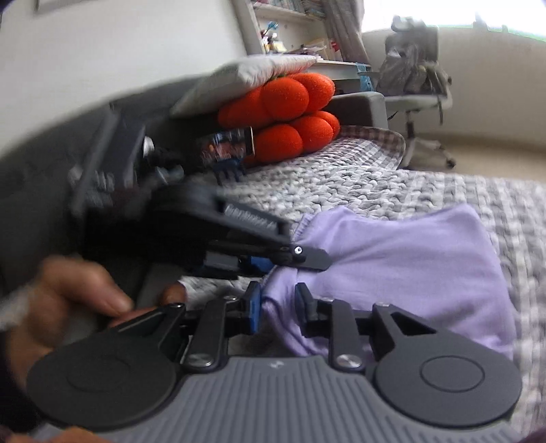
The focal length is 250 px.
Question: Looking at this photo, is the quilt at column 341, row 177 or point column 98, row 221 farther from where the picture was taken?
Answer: That's the quilt at column 341, row 177.

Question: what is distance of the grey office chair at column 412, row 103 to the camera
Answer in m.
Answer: It's roughly 1.168m from the lens.

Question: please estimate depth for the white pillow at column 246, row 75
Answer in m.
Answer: Its depth is about 0.569m.

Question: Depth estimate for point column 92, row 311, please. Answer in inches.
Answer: Depth: 4.4in.

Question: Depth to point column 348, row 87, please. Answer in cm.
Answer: 168.6cm from the camera.

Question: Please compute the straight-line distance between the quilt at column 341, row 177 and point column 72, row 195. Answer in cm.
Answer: roughly 37.5cm

